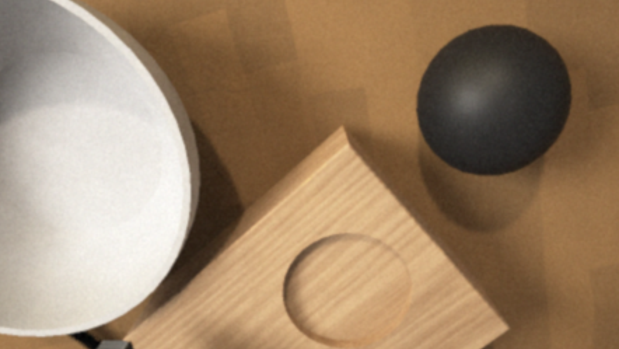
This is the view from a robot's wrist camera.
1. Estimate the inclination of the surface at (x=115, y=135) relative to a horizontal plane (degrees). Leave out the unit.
0
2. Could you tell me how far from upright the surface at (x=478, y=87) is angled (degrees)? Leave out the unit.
56
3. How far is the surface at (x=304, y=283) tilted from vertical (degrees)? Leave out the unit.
90
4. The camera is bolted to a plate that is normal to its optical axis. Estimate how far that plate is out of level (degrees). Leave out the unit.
15
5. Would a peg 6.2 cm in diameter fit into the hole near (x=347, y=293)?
no
